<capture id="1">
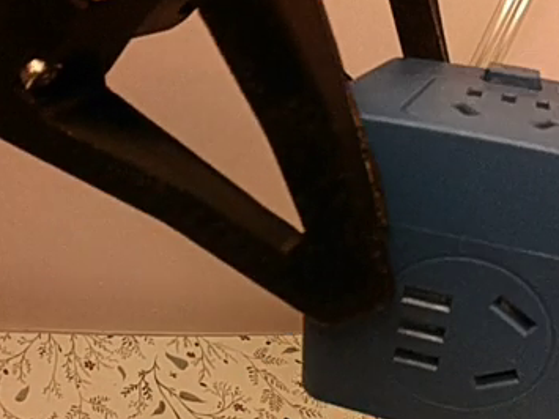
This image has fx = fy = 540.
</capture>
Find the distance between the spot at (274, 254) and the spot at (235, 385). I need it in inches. 23.6 inches
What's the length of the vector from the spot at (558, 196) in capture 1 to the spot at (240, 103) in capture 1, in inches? 22.4 inches
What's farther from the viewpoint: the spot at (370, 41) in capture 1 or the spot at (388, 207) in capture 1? the spot at (370, 41) in capture 1
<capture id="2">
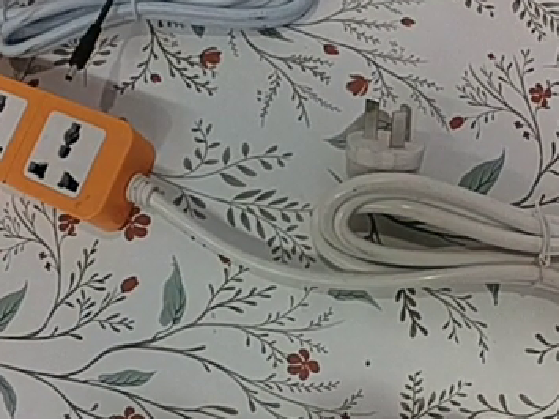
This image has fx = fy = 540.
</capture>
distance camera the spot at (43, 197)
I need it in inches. 9.1 inches
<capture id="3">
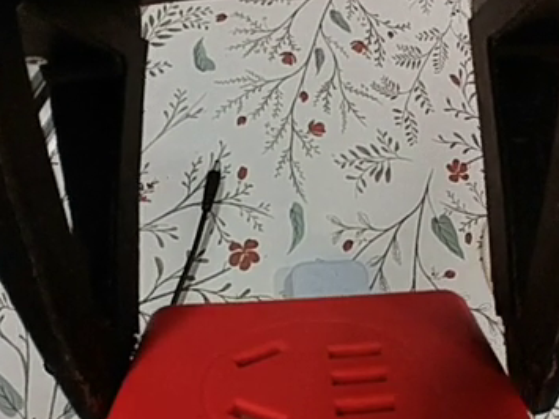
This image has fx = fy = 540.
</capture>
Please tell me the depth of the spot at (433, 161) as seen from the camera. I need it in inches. 14.2 inches
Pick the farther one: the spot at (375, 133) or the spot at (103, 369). the spot at (375, 133)
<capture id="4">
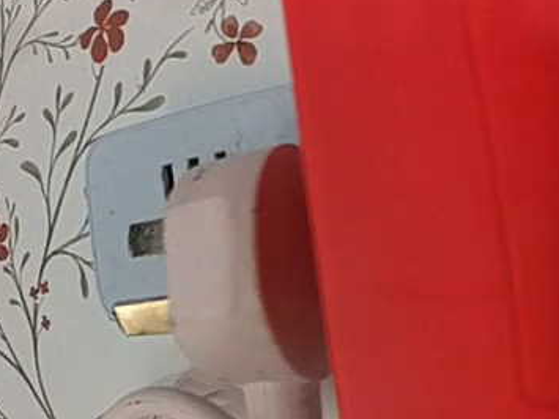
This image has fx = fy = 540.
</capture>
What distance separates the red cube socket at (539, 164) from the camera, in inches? 1.3 inches
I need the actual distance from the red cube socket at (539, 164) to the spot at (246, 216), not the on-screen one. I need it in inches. 1.4 inches
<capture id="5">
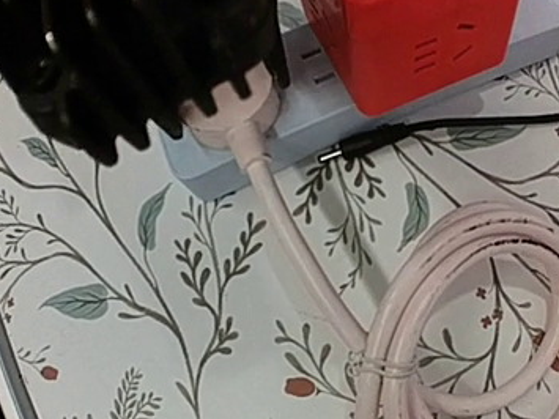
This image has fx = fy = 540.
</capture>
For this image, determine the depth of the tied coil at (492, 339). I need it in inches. 6.8 inches
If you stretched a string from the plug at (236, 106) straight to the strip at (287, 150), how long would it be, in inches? 1.2 inches
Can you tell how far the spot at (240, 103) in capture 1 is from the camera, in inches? 24.3 inches
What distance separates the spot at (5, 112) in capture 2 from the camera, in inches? 9.5 inches
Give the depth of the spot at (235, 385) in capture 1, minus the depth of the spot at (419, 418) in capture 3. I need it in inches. 22.9 inches
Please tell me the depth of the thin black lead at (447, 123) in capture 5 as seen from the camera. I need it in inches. 7.8 inches
